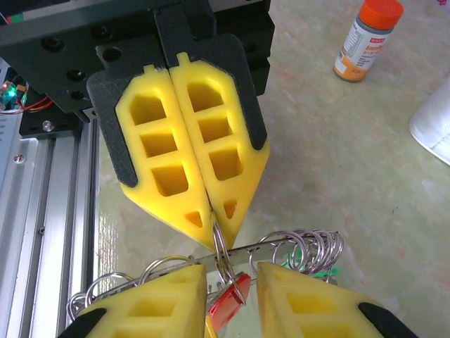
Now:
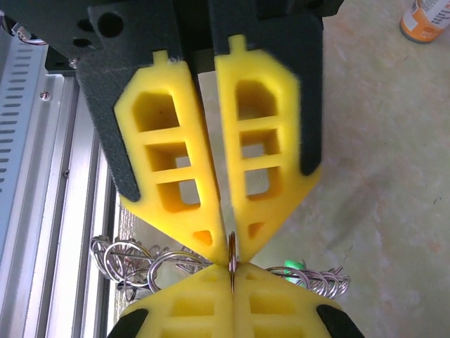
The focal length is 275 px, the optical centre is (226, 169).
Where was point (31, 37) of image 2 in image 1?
[5, 108]
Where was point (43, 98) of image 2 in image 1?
[17, 161]
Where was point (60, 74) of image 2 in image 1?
[34, 138]
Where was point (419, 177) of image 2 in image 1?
[375, 191]
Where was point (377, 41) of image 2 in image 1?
[318, 84]
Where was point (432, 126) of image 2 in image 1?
[376, 147]
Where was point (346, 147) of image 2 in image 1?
[307, 173]
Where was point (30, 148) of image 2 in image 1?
[3, 210]
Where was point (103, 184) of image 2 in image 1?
[80, 237]
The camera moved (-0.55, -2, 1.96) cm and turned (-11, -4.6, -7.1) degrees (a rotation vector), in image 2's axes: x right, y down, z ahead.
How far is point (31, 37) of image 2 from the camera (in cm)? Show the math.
In image 1: (5, 108)
Lens distortion: small
Without the rotation = (5, 108) rotated by (11, 4.6, 7.1) degrees = (38, 28)
Shift in y = 28 - 37 = -9 px, too small to triangulate
Depth ~ 33.0 cm
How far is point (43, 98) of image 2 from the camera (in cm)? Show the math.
In image 1: (17, 161)
Lens distortion: small
Without the rotation = (17, 161) rotated by (11, 4.6, 7.1) degrees = (50, 85)
Shift in y = 85 - 98 = -13 px
Pixels from centre = 85 - 169 = -84 px
Depth = (focal length * move down - pixels from centre * move ahead) / shift = (275 * (-2) - (-84) * 1.96) / (-13) = (-550 - (-164.64)) / (-13) = -385.36 / (-13) = 29.6 cm
